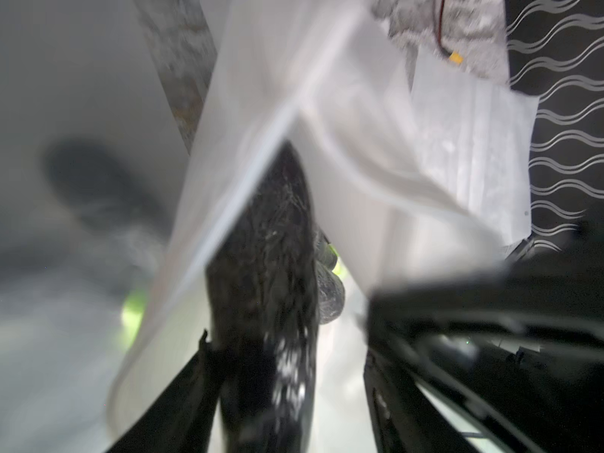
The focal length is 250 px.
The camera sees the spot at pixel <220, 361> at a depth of 8.5 cm.
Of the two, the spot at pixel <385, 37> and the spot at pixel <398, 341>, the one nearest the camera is the spot at pixel <398, 341>.
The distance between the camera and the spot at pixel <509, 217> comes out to 48.7 cm.
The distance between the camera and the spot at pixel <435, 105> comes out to 33.1 cm.
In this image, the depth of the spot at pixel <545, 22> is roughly 40.5 cm.
